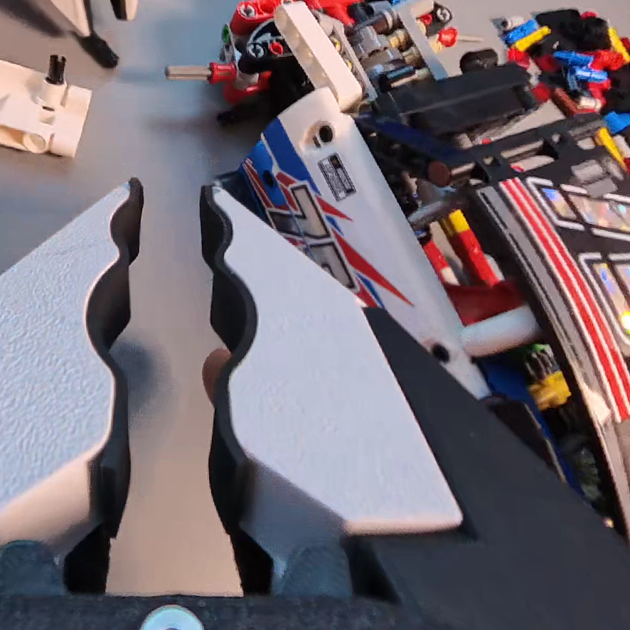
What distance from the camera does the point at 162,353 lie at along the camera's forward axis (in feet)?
0.547

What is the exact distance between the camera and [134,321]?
16.5 centimetres

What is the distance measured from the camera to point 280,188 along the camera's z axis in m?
0.171

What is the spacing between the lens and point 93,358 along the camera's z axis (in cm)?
7.9

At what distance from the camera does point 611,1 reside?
0.309 metres

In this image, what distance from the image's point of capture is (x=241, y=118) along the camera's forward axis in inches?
7.78

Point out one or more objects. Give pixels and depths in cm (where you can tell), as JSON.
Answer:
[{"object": "pin", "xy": [102, 50], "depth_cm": 17.5}, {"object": "partly built car", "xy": [454, 226]}]

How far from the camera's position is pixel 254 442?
0.244ft

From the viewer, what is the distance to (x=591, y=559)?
0.072 meters

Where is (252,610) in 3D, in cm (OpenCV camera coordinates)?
(-0.7, 2.6, 5.6)
